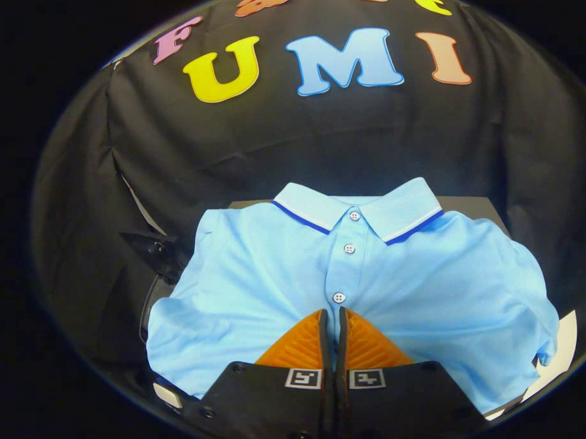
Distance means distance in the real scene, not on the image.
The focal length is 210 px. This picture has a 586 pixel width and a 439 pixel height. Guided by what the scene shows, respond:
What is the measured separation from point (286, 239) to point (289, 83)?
668 mm

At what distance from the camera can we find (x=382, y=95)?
0.50 meters

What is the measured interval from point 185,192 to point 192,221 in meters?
0.17

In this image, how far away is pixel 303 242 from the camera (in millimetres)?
180

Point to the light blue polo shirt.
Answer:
(435, 281)

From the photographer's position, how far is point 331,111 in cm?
59.4

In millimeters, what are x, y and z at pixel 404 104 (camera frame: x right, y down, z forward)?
(337, -446, 499)

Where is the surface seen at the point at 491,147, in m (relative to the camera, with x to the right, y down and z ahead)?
(0.729, -0.346, 0.452)

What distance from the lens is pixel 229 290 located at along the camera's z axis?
0.539 ft

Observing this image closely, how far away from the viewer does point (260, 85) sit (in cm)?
56.9

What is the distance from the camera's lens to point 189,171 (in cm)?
78.1

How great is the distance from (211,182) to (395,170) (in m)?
0.74

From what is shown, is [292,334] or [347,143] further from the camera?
[347,143]

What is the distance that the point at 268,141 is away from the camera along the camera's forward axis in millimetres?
709

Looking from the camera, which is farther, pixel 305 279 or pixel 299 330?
pixel 305 279

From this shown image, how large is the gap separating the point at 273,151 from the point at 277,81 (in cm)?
31.3

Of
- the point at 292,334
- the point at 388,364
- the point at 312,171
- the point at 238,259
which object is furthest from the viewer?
the point at 312,171

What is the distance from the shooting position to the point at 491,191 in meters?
0.56
